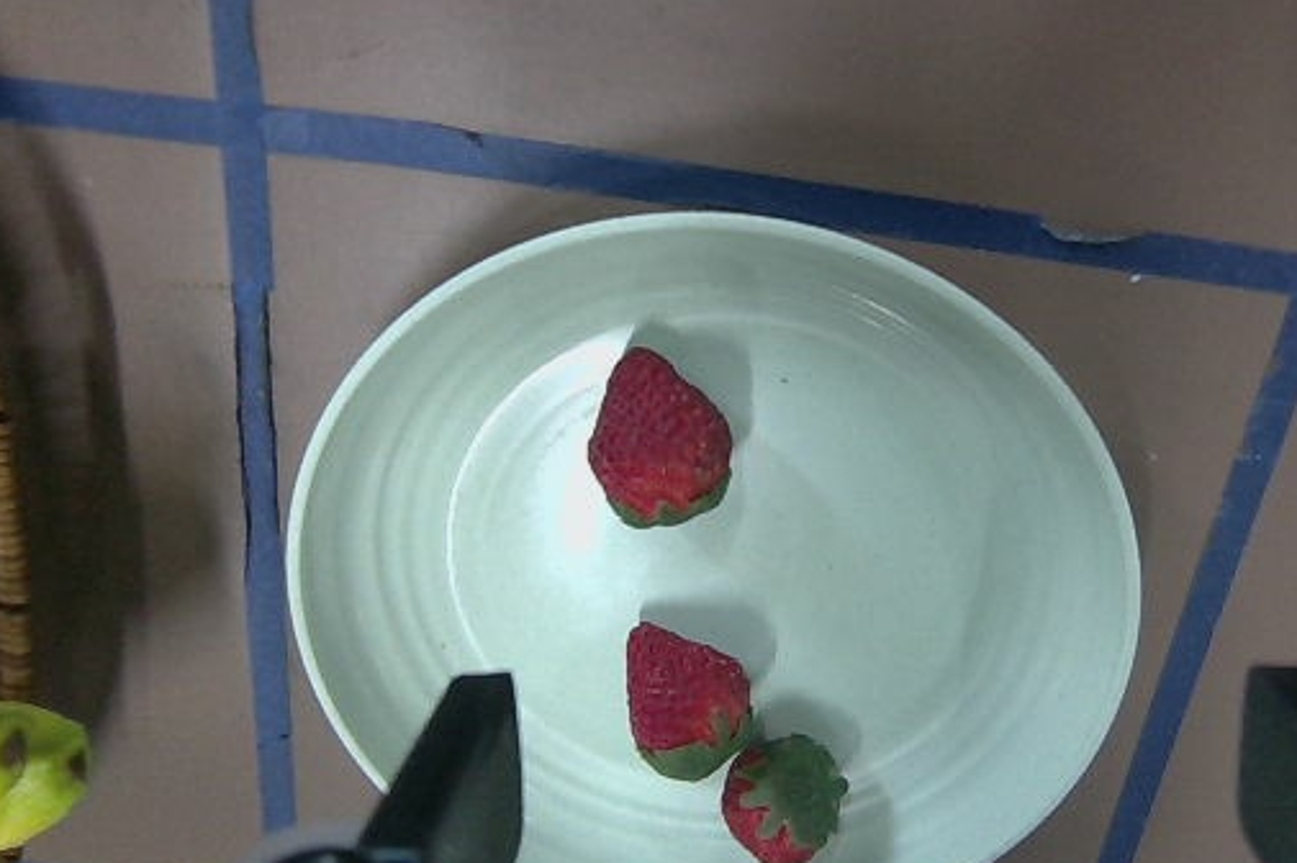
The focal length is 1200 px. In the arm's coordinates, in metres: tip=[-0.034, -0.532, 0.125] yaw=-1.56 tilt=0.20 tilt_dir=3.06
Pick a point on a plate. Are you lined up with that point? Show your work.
Plate: pixel (915, 571)
Going straight down, the gripper lands at: (862, 366)
Offset right in the image ≈ 0.013 m
Offset up in the image ≈ -0.056 m
Image right, in the arm's axes = (cos(yaw), sin(yaw)) = (cos(-1.56), sin(-1.56)) = (0.011, -1.000)
Image up, in the arm's axes = (-sin(yaw), cos(yaw)) = (1.000, 0.011)
Move = offset right × image right + offset up × image up = 0.013 × (0.011, -1.000) + (-0.056) × (1.000, 0.011) = (-0.056, -0.014) m
Target = tip + move = (-0.034, -0.532) + (-0.056, -0.014) = (-0.090, -0.546) m
Length of the move = √((-0.056)² + (-0.014)²) = 0.058 m
Lined up (within 0.02 m)? 0.058 ≥ 0.02, so no
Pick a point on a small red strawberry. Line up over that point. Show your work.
Small red strawberry: pixel (784, 784)
Going straight down, the gripper lands at: (862, 366)
Offset right in the image ≈ -0.019 m
Offset up in the image ≈ -0.106 m
Image right, in the arm's axes = (cos(yaw), sin(yaw)) = (cos(-1.56), sin(-1.56)) = (0.011, -1.000)
Image up, in the arm's axes = (-sin(yaw), cos(yaw)) = (1.000, 0.011)
Move = offset right × image right + offset up × image up = -0.019 × (0.011, -1.000) + (-0.106) × (1.000, 0.011) = (-0.106, 0.018) m
Target = tip + move = (-0.034, -0.532) + (-0.106, 0.018) = (-0.140, -0.514) m
Length of the move = √((-0.106)² + 0.018²) = 0.108 m
Lined up before moving (within 0.02 m)? 0.108 ≥ 0.02, so no
